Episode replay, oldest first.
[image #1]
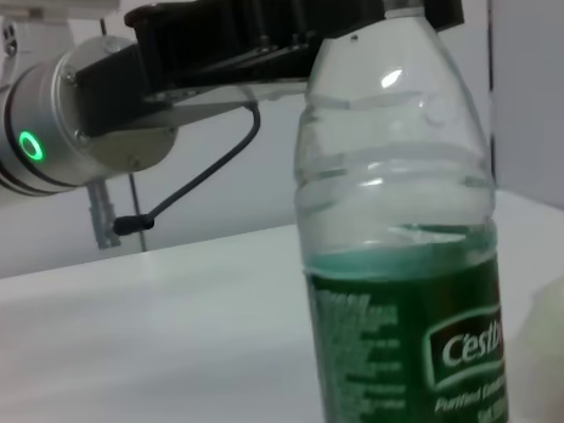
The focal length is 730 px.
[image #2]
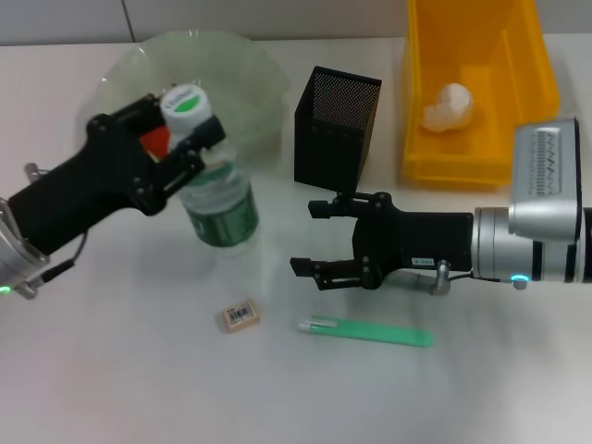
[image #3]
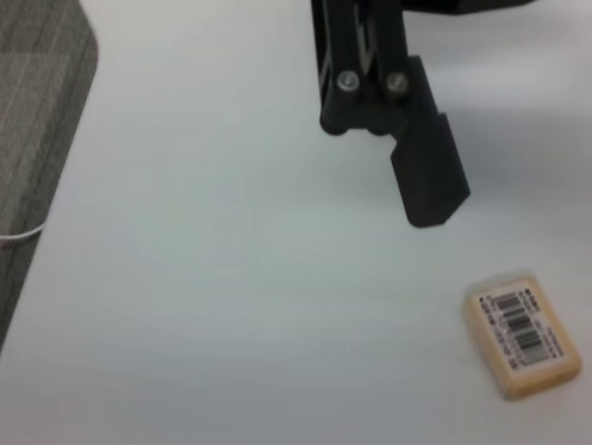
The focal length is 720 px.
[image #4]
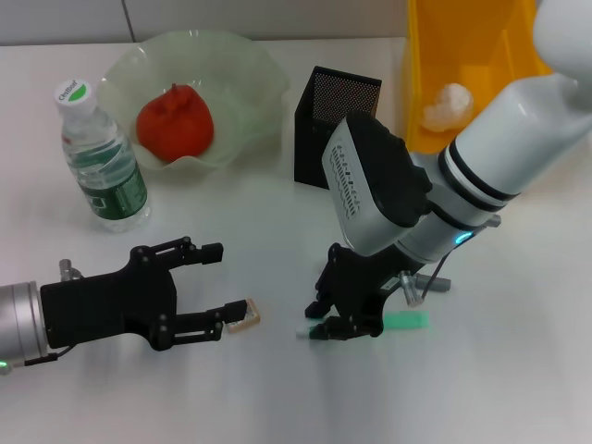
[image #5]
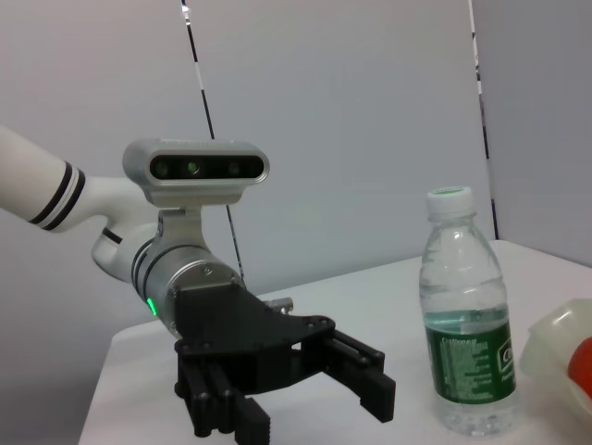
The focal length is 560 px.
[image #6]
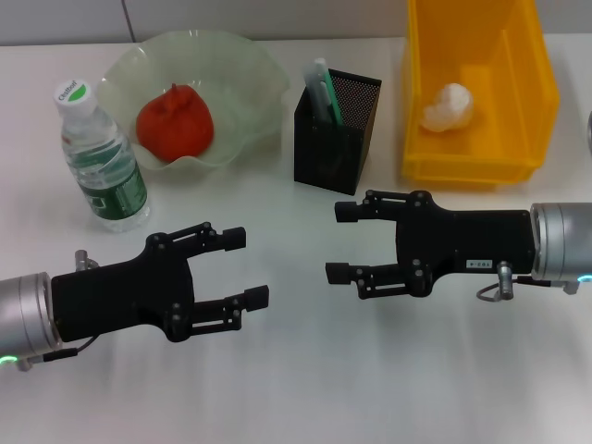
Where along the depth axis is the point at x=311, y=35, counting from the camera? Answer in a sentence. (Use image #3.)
The picture puts the point at x=311, y=35 at a depth of 29.8 cm.
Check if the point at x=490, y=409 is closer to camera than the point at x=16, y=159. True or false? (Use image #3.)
True
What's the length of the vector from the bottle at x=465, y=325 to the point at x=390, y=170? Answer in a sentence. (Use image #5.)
The distance separating the bottle at x=465, y=325 and the point at x=390, y=170 is roughly 47.2 cm.
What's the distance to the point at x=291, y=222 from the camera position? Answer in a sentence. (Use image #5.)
The camera sees the point at x=291, y=222 at a depth of 82.2 cm.
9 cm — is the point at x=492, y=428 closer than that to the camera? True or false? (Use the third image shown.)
False
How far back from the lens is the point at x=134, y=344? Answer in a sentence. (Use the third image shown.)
Seen from the camera, the point at x=134, y=344 lies at a depth of 23.1 cm.
